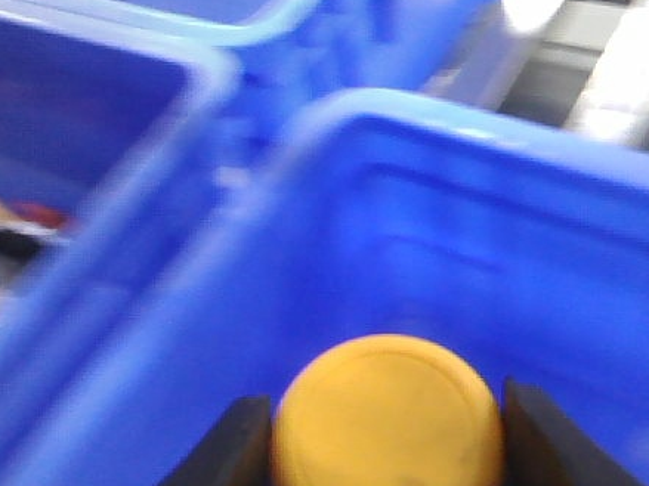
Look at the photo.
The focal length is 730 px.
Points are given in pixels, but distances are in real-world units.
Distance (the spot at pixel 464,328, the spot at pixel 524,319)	5 cm.
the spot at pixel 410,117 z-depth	28 cm.
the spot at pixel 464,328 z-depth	39 cm.
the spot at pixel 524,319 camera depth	35 cm.
